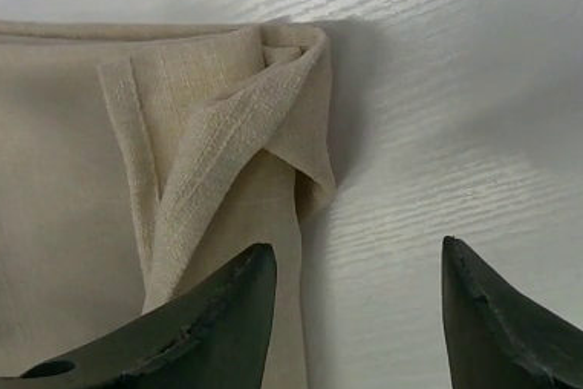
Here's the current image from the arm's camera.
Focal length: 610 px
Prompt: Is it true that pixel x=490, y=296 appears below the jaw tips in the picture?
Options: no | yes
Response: yes

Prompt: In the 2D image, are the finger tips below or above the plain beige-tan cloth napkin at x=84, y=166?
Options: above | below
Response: below

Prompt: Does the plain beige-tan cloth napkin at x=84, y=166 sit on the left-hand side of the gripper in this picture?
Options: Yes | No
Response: Yes

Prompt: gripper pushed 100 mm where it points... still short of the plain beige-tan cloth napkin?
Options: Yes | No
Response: No

